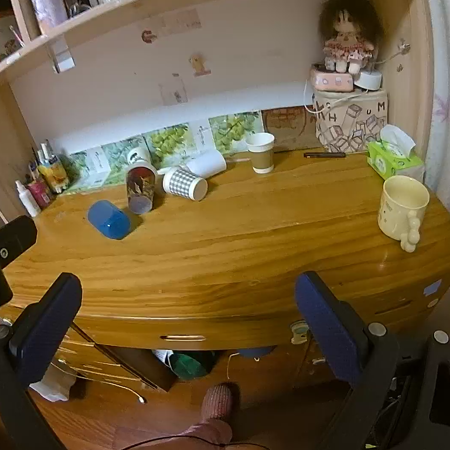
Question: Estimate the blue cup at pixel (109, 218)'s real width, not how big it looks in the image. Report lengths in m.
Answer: 0.067 m

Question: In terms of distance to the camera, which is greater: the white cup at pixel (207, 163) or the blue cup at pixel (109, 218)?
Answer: the white cup

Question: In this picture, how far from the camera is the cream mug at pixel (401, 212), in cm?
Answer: 31.6 cm

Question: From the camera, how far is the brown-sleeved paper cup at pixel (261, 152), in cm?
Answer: 59.0 cm

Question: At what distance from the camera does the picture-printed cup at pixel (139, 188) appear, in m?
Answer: 0.600 m

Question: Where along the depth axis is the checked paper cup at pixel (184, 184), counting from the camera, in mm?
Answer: 582 mm

